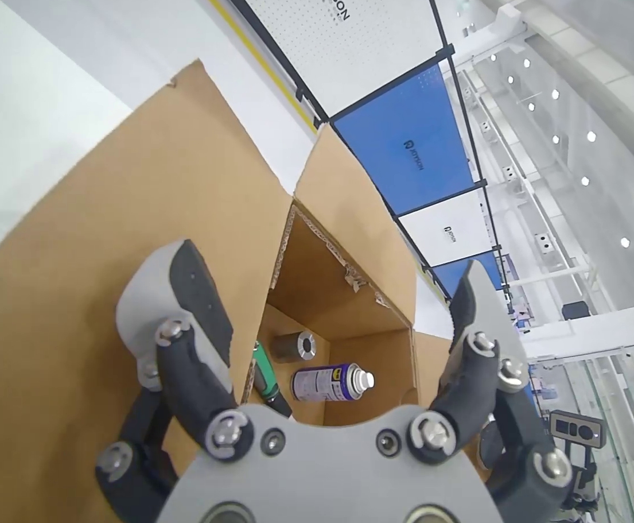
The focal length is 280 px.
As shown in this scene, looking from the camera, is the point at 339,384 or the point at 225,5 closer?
the point at 339,384

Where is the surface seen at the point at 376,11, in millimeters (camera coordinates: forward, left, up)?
(1674, -390, 1669)

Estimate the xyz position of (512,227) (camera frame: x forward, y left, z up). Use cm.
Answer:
(527.6, -396.2, 69.2)

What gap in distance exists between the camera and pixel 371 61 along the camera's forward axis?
1943mm

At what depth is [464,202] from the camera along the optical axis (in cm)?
305.0

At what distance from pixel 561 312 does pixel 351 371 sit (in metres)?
6.521

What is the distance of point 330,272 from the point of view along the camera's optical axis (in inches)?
12.86

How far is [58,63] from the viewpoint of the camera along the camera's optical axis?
9.91 inches

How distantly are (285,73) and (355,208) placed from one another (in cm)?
233.8

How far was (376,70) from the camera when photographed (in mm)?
1994

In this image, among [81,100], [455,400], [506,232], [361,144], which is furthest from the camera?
[506,232]

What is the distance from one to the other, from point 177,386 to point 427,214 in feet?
11.553

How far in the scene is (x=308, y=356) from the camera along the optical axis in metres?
0.366

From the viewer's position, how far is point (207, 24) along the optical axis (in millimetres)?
1484

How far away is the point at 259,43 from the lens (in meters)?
1.901

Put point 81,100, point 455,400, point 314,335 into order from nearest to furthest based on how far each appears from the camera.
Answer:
1. point 455,400
2. point 81,100
3. point 314,335

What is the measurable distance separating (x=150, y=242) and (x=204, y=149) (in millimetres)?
71

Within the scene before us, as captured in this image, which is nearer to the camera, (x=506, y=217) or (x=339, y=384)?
(x=339, y=384)

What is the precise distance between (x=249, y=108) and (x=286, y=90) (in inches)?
24.63

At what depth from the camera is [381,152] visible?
2631mm

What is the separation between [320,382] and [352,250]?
0.606ft

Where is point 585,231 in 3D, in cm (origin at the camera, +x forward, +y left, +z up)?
(486.2, -527.2, 56.9)

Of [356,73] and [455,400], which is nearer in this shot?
[455,400]
